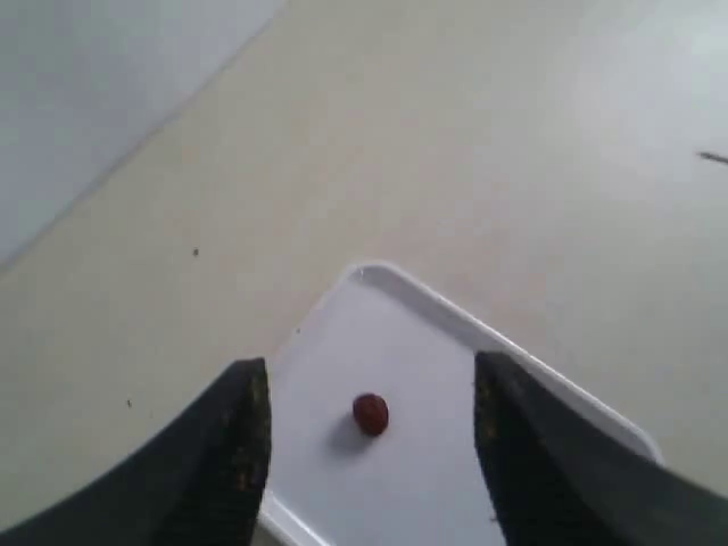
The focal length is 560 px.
Need depth of the spot at (30, 228) from the camera. (in centimeters) Number only.
=> 43.5
Tell me the distance from the camera to the spot at (176, 129). (in centimeters) Number only.
=> 49.4
Tell me how far into the scene the spot at (257, 42) sits, measured from the camera. (in centimeters) Number only.
=> 53.6
Estimate the true distance between the spot at (424, 382) and the spot at (145, 48). (in centimeters) Number only.
=> 32.5
Would the spot at (145, 48) be more than 30 centimeters from the camera in this shot?
=> Yes
Which is further into the scene, the spot at (652, 150) or the spot at (424, 382)?
=> spot at (652, 150)
Length of the straight line joining the spot at (176, 129) and the spot at (652, 150)? (in centimeters) Number only.
=> 41.2
